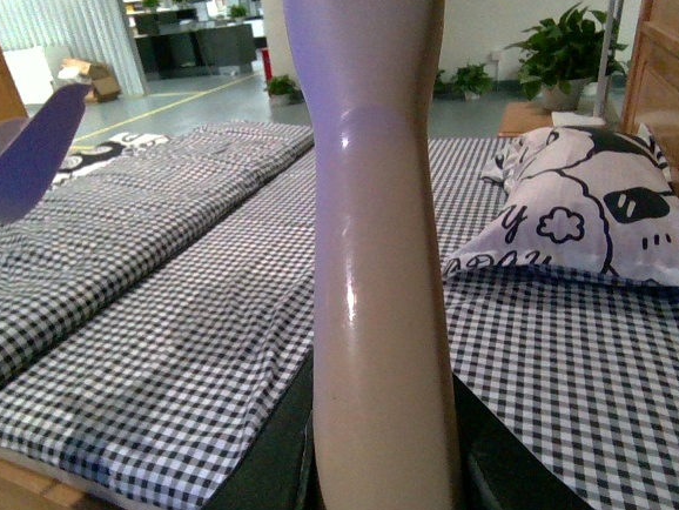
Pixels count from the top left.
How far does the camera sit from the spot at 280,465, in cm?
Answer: Maybe 7.0 cm.
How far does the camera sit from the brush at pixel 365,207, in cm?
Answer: Maybe 8.8 cm.
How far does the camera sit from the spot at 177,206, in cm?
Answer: Maybe 121.7 cm.
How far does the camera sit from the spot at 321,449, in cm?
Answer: Maybe 7.3 cm.
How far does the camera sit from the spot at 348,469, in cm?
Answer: Maybe 6.9 cm.
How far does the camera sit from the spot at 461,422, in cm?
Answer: Maybe 8.1 cm.
